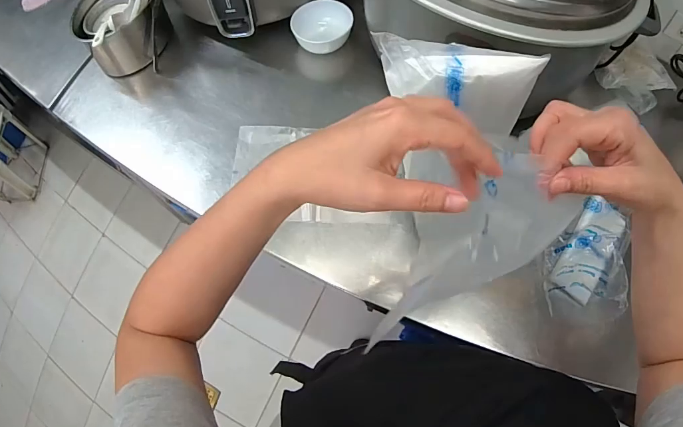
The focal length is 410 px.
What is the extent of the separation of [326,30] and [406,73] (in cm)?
39.9

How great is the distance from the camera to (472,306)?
1.710ft

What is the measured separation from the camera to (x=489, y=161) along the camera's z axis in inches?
9.59

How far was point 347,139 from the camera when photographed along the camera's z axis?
0.229 meters

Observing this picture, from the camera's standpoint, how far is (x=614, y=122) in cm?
21.1

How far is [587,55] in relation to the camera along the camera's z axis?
1.550 ft

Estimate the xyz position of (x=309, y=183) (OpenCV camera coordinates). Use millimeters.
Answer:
(-18, -17, 238)

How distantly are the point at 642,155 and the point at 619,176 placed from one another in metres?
0.022

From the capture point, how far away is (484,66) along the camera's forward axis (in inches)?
11.26

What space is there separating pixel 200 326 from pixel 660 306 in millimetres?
384

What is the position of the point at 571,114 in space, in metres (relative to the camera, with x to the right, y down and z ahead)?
(0.159, -0.067, 0.246)

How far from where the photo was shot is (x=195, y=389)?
10.40 inches

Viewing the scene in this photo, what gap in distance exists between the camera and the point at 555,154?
0.229 meters

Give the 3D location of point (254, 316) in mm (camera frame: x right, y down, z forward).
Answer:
(-302, 351, 1343)

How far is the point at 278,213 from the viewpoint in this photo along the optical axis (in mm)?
264
